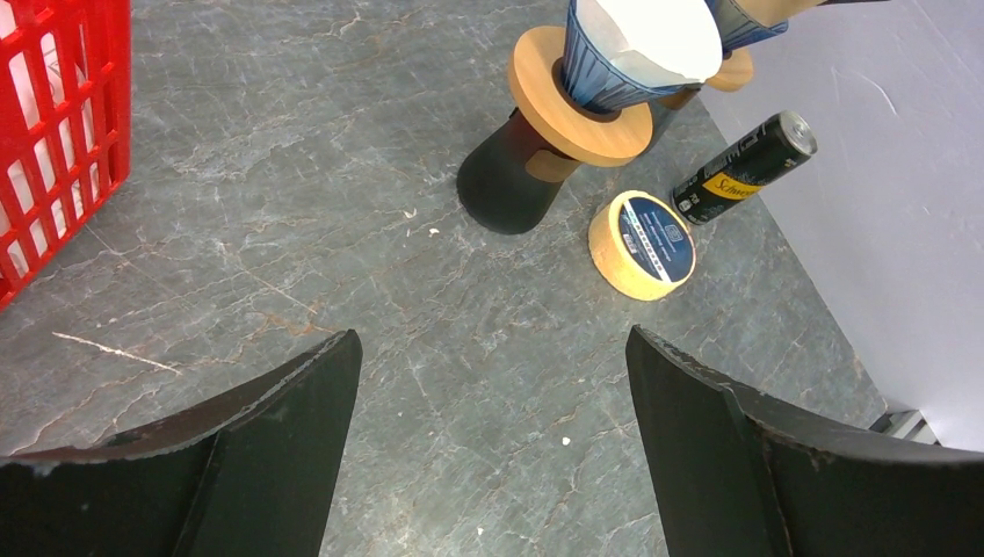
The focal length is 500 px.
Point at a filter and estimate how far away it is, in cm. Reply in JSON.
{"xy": [641, 45], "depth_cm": 27.4}
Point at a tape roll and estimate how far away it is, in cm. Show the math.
Position in the image: (641, 243)
Edges: (603, 208), (679, 285)
Size in pixels = √((679 − 603)² + (285 − 208)²) = 108 px
Actual size ≈ 10.3 cm
Depth = focal length × actual size ÷ size in pixels = 500 × 10.3 ÷ 108 = 47.7 cm
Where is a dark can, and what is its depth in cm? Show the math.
Position in the image: (776, 145)
Edges: (729, 147), (758, 191)
Size in pixels = √((758 − 729)² + (191 − 147)²) = 53 px
Actual size ≈ 5.4 cm
Depth = focal length × actual size ÷ size in pixels = 500 × 5.4 ÷ 53 = 50.9 cm
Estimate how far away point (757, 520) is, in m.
0.075
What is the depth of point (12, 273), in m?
0.256
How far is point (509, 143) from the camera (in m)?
0.396
